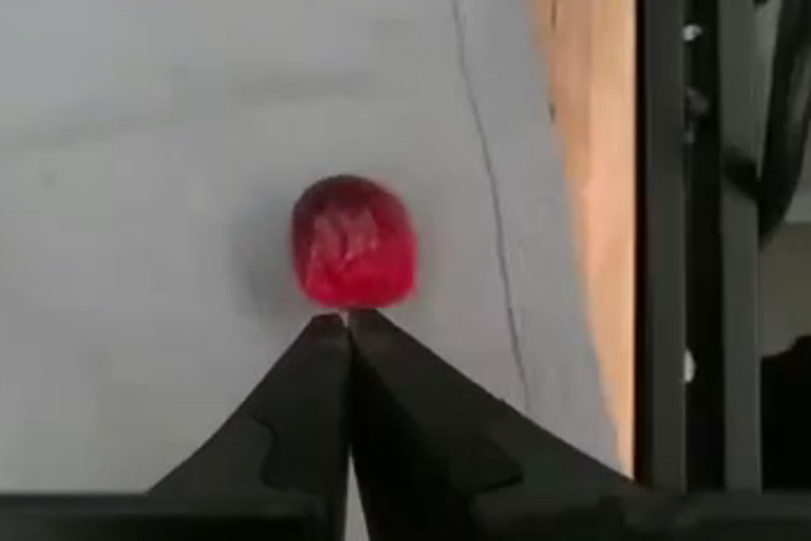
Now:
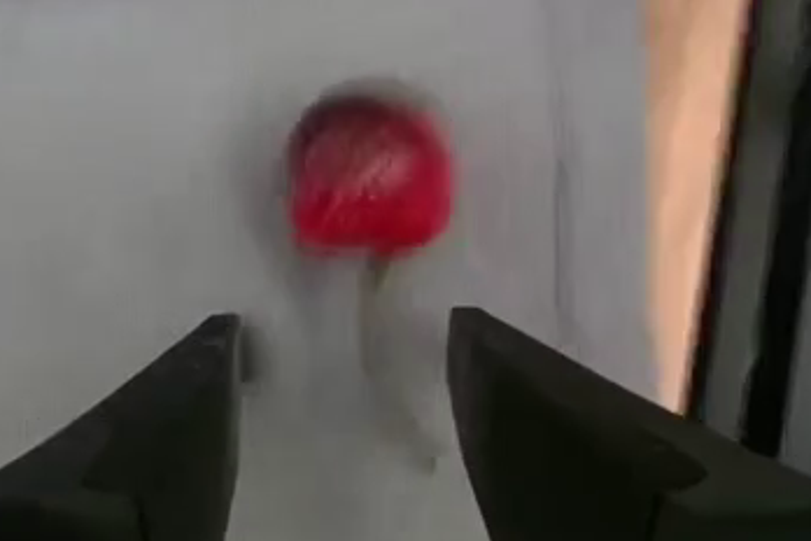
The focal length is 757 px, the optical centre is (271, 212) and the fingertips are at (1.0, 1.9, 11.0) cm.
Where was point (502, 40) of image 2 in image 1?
[437, 130]
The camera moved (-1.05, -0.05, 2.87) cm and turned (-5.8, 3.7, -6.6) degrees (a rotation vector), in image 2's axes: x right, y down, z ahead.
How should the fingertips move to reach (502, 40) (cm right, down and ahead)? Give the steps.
Match in image 1: (437, 130)
Lens distortion: small
With the camera's turn undone = (437, 130) rotated by (5.8, -3.7, 6.6) degrees = (401, 70)
Parallax in x = 401 - 502 = -101 px
Pixels from centre = 401 - 271 = 130 px
Depth = (focal length * move right - pixels from centre * move ahead) / parallax = (757 * (-1.05) - 130 * 2.87) / (-101) = (-794.85 - 373.1) / (-101) = -1167.95 / (-101) = 11.6 cm
Right of the camera = (x - centre x) * depth / focal length = (502 - 271) * 11.6 / 757 = 3.5 cm
Down from the camera = (y - centre y) * depth / focal length = (40 - 212) * 11.6 / 757 = -2.6 cm
Offset = (right, down, depth) - fingertips = (3.5, -2.6, 11.6) - (1.0, 1.9, 11.0) = (2.5, -4.5, 0.6) cm
Between the fingers? no
